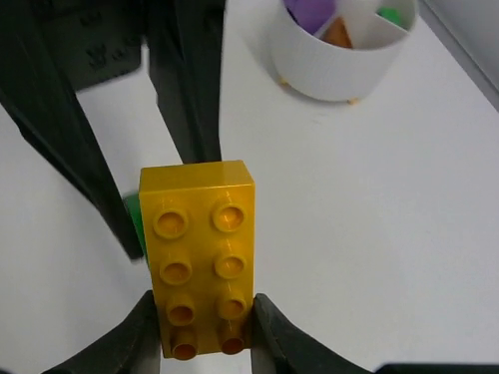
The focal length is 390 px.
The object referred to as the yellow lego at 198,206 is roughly 2.4 inches long.
